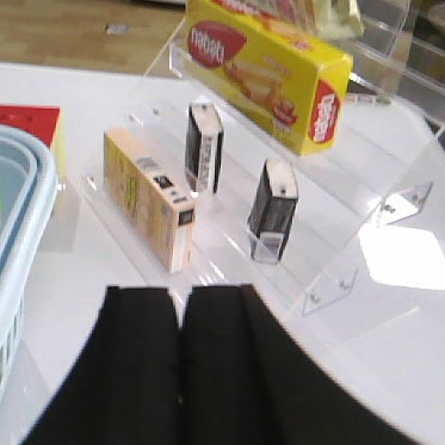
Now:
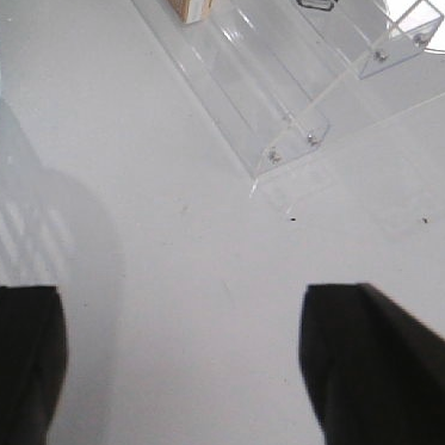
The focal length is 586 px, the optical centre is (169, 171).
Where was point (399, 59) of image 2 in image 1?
[330, 300]
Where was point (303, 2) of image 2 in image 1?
[256, 258]
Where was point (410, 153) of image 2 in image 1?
[359, 378]
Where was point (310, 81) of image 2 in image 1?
hidden
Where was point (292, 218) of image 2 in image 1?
hidden
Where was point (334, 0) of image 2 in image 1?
[278, 257]
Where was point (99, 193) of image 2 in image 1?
hidden
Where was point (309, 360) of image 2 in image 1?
on the gripper
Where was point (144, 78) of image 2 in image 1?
hidden
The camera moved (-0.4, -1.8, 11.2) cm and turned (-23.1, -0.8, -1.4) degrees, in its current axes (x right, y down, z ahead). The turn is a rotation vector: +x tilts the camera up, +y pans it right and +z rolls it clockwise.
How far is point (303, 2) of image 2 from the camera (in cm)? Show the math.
In image 1: (256, 258)
Lens distortion: small
With the camera's turn undone = (256, 258) rotated by (23.1, 0.8, 1.4) degrees = (267, 20)
Parallax in x = 267 - 303 = -36 px
Pixels from centre = 267 - 169 = 98 px
Depth = (focal length * move right - pixels from centre * move ahead) / parallax = (586 * (-0.4) - 98 * 11.2) / (-36) = (-234.4 - 1097.6) / (-36) = -1332 / (-36) = 37.0 cm
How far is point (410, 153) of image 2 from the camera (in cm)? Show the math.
In image 1: (359, 378)
Lens distortion: small
With the camera's turn undone = (359, 378) rotated by (23.1, 0.8, 1.4) degrees = (355, 138)
Parallax in x = 355 - 410 = -55 px
Pixels from centre = 355 - 169 = 186 px
Depth = (focal length * move right - pixels from centre * move ahead) / parallax = (586 * (-0.4) - 186 * 11.2) / (-55) = (-234.4 - 2083.2) / (-55) = -2317.6 / (-55) = 42.1 cm
